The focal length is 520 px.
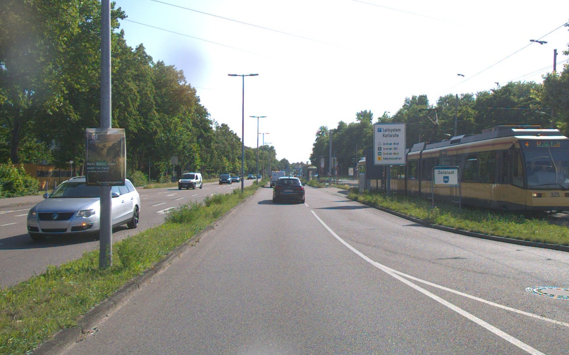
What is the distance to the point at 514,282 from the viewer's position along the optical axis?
757cm

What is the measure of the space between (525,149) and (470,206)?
11.7 feet

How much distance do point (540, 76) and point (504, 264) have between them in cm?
3308

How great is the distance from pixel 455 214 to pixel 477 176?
600cm

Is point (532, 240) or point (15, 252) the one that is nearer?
point (15, 252)

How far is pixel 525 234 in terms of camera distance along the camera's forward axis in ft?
43.1

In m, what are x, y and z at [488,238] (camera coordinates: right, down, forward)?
(5.34, 1.53, 13.56)

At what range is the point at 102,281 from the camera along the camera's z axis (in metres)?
6.68

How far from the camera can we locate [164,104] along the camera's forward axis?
6937 cm

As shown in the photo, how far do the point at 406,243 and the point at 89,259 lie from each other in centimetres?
717

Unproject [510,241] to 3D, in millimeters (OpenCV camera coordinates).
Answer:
(5670, 1536, 13015)

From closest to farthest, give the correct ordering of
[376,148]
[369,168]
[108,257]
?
1. [108,257]
2. [376,148]
3. [369,168]

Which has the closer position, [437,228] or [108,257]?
[108,257]

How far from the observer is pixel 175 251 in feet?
31.9

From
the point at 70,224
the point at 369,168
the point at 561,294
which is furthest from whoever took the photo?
the point at 369,168

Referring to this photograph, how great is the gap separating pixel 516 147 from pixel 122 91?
129ft

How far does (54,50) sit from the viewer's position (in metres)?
30.4

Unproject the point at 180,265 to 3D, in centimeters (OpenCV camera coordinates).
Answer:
(-178, 143, 882)

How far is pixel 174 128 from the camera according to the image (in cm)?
7475

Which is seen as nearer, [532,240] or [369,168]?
[532,240]

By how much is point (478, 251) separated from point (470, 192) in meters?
13.0

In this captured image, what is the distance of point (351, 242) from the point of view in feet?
40.3

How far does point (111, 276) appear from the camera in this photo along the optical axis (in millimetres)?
7109
